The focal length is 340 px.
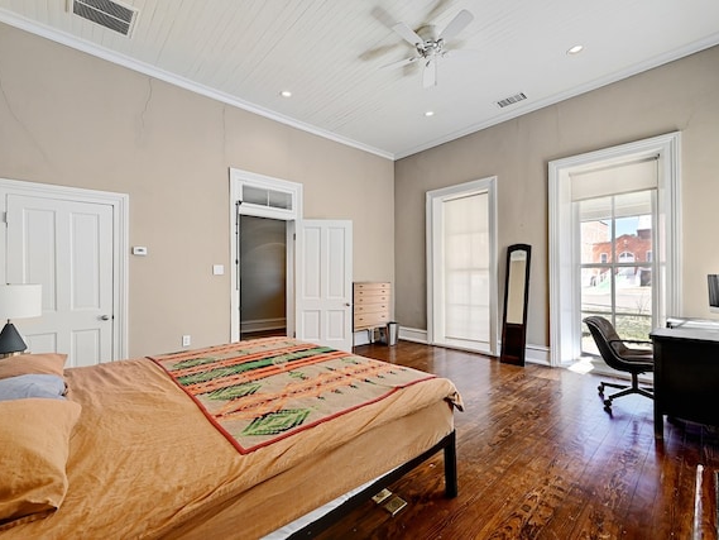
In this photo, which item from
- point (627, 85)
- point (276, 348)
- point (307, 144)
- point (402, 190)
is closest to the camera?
point (276, 348)

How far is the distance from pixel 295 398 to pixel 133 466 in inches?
27.4

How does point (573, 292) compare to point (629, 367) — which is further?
point (573, 292)

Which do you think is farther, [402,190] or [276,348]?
[402,190]

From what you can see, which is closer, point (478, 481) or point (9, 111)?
point (478, 481)

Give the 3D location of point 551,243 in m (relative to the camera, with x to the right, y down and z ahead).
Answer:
(2.53, -0.35, 4.45)

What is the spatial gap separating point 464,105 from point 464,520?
4.61 m

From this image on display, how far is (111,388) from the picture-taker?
5.83 ft

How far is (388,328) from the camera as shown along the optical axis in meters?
5.85

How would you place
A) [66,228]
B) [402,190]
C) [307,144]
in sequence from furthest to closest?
[402,190]
[307,144]
[66,228]

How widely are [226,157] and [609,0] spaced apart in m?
4.15

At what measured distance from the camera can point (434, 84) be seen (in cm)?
360

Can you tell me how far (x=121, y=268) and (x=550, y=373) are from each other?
5.05 metres

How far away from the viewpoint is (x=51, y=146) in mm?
3135

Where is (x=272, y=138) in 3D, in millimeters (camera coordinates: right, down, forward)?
(-1244, -1874, 4772)

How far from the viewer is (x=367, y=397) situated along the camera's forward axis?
165cm

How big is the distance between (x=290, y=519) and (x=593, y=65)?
16.1 feet

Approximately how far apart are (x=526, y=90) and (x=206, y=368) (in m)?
4.68

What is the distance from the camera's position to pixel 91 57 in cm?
335

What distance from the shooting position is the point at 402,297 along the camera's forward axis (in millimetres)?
6348

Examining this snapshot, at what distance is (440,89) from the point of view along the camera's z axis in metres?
4.16

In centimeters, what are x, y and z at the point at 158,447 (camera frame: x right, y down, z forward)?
(-72, 63, 119)

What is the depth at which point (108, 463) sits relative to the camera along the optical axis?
1.08 m
